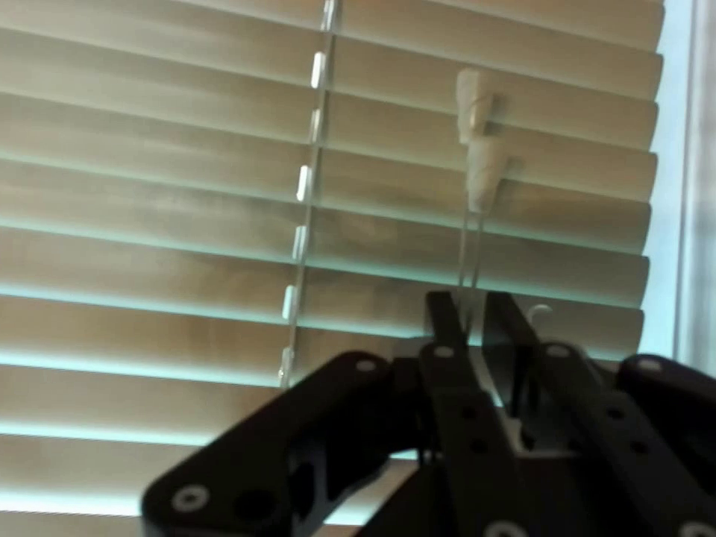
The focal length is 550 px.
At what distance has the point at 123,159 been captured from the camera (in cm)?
16.4

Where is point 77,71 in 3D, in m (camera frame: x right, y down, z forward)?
(-0.083, -0.058, 0.163)

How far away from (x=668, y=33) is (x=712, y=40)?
0.016m

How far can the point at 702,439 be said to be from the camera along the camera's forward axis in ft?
0.351

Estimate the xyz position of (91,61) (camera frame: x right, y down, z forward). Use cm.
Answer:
(-7.9, -6.2, 16.4)

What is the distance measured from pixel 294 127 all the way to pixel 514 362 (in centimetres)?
9.8

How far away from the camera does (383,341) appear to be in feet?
0.575

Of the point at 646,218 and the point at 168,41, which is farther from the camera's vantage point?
the point at 646,218

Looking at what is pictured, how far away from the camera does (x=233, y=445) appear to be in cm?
9.4

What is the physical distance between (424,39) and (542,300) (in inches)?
3.85

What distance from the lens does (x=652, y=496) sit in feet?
0.245

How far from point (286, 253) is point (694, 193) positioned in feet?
0.498

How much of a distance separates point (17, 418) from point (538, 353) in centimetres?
14.1

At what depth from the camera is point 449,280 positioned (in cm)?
18.1

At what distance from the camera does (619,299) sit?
0.192m

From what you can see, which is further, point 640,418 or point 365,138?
point 365,138

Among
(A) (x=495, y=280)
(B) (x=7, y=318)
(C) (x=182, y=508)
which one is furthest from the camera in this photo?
(A) (x=495, y=280)

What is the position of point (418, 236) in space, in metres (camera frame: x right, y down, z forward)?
(0.020, -0.011, 0.180)

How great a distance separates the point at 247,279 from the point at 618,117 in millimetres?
144

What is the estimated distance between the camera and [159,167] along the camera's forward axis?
0.544ft

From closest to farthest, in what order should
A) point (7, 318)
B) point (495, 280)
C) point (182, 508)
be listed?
point (182, 508), point (7, 318), point (495, 280)

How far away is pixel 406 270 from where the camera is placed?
0.584ft

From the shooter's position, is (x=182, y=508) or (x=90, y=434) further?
(x=90, y=434)
